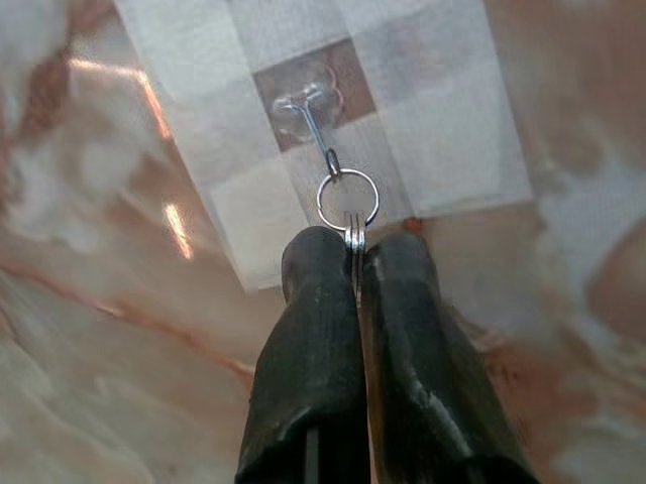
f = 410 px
the point at x=120, y=371 rearward offset from the point at x=606, y=404: 5cm.
measured depth of the point at x=83, y=207: 17cm.
the point at x=575, y=137 z-depth: 12cm.
the point at x=61, y=298 or the point at x=586, y=448 nearer camera: The point at x=586, y=448.
spatial distance the point at x=586, y=448 to the point at x=61, y=298: 24cm.
true distance the point at x=79, y=196 to the point at x=575, y=137: 18cm.
the point at x=79, y=196 camera depth: 16cm.
